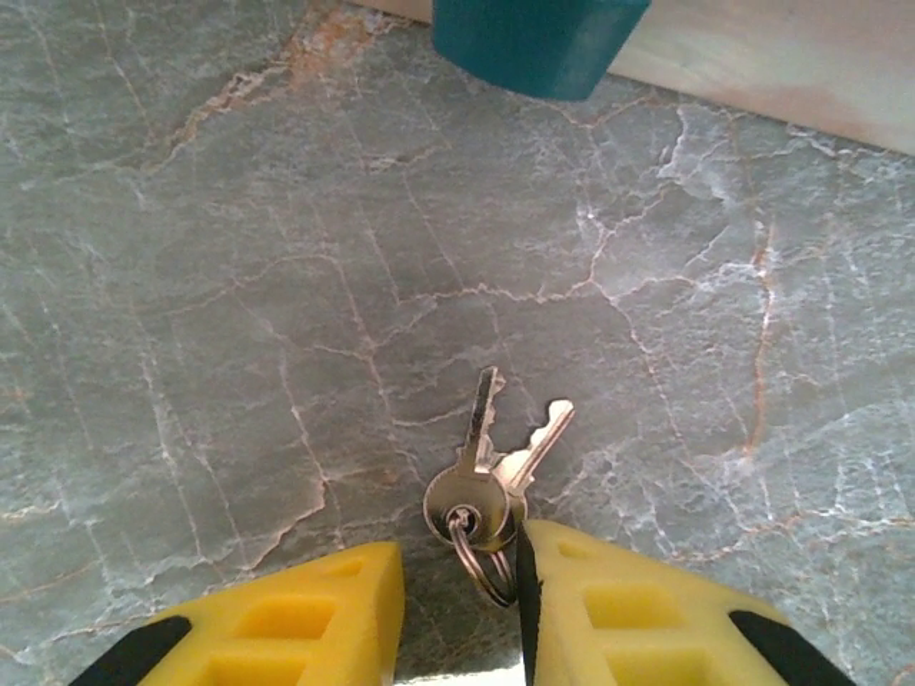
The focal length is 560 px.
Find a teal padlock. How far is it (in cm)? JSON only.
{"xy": [538, 45], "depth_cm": 6.8}
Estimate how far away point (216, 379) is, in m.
0.09
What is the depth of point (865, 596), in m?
0.11
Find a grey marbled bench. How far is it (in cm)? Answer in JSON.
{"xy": [216, 285], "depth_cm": 9.1}
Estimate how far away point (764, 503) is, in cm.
10.3
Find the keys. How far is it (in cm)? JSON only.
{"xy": [485, 478], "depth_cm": 9.6}
